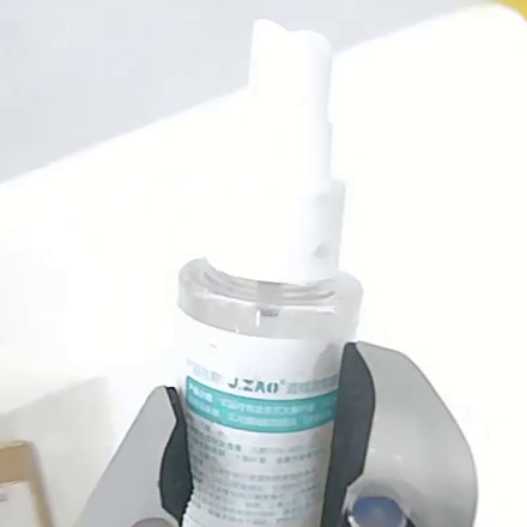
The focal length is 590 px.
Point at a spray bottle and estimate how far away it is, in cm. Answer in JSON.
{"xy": [268, 306], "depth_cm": 10.6}
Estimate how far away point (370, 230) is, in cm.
35.6
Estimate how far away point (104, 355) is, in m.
0.402
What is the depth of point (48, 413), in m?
0.413
